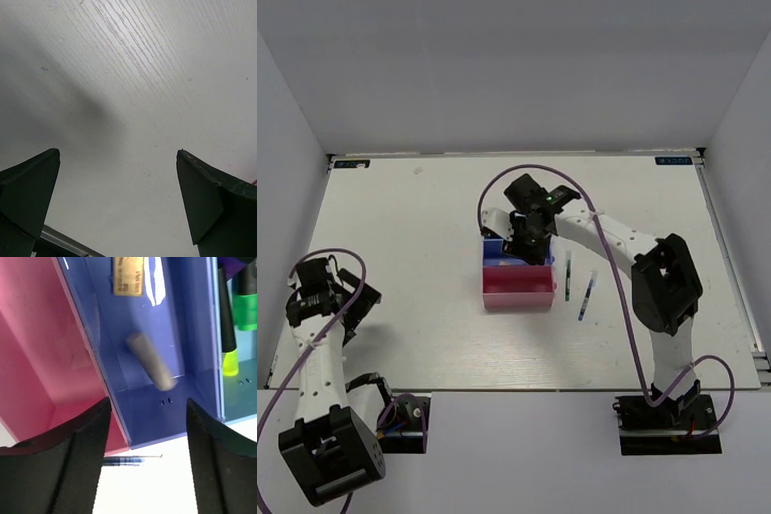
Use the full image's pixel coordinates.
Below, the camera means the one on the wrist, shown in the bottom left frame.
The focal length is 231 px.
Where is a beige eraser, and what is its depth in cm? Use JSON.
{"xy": [129, 278], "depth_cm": 16.9}
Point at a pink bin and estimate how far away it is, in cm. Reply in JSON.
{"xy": [22, 331], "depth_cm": 18.8}
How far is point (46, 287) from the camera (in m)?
0.174
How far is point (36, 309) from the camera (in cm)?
18.1
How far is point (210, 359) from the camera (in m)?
0.160
